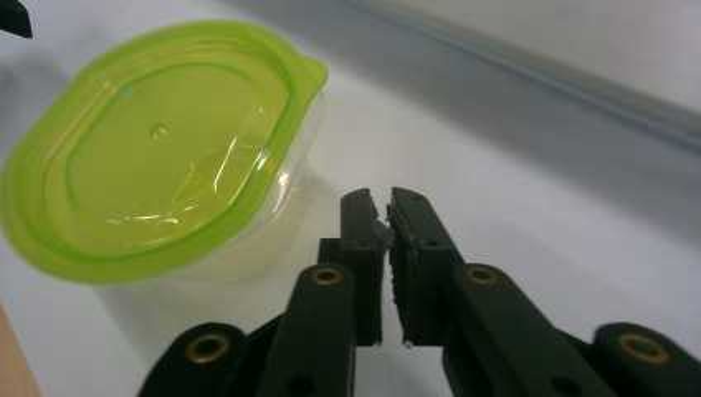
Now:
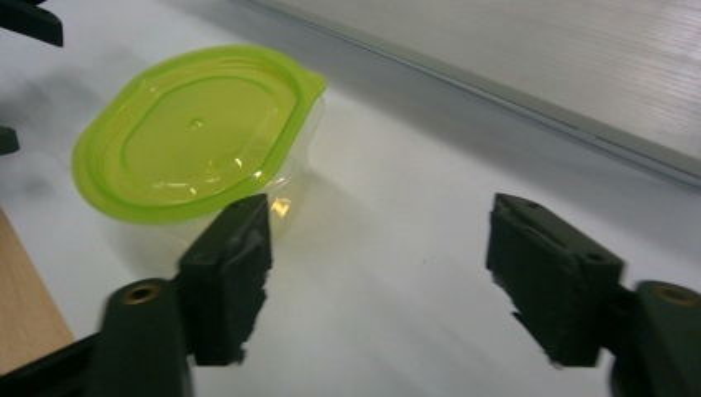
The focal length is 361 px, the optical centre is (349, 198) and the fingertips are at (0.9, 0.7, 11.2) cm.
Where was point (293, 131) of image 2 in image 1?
[285, 137]
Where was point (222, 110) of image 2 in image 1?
[192, 110]
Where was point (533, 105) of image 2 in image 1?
[582, 81]
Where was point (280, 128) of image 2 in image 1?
[268, 133]
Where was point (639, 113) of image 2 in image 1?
out of view
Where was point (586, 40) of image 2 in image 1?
out of view
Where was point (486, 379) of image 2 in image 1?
out of view
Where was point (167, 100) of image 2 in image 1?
[124, 98]
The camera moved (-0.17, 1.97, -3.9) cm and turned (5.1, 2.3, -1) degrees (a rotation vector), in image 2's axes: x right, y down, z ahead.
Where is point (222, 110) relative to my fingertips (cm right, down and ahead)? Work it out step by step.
Same point in image 1: (192, 110)
Lens distortion: small
With the camera's turn undone = (192, 110) rotated by (-5.1, -2.3, 1) degrees = (179, 139)
Shift in x = 179 - 222 = -43 px
Pixels from centre = 179 - 349 = -170 px
Depth = (focal length * move right - pixels from centre * move ahead) / shift = (361 * (-0.17) - (-170) * (-3.9)) / (-43) = (-61.37 - 663) / (-43) = -724.37 / (-43) = 16.8 cm
Right of the camera = (x - centre x) * depth / focal length = (222 - 349) * 16.8 / 361 = -5.9 cm
Down from the camera = (y - centre y) * depth / focal length = (110 - 198) * 16.8 / 361 = -4.1 cm
From the fingertips = (right, down, depth) - fingertips = (-5.9, -4.1, 16.8) - (0.9, 0.7, 11.2) = (-6.8, -4.8, 5.6) cm
Would closing now pinch that exact spot? no
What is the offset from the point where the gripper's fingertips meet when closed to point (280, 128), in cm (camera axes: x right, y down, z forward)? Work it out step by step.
Same point in image 1: (268, 133)
Lens distortion: small
With the camera's turn undone = (268, 133) rotated by (-5.1, -2.3, 1) degrees = (255, 164)
Shift in y = 164 - 128 = 36 px
Pixels from centre = 164 - 198 = -34 px
Depth = (focal length * move down - pixels from centre * move ahead) / shift = (361 * 1.97 - (-34) * (-3.9)) / 36 = (711.17 - 132.6) / 36 = 578.57 / 36 = 16.1 cm
Right of the camera = (x - centre x) * depth / focal length = (280 - 349) * 16.1 / 361 = -3.1 cm
Down from the camera = (y - centre y) * depth / focal length = (128 - 198) * 16.1 / 361 = -3.1 cm
From the fingertips = (right, down, depth) - fingertips = (-3.1, -3.1, 16.1) - (0.9, 0.7, 11.2) = (-4.0, -3.8, 4.9) cm
Would closing now pinch that exact spot? no
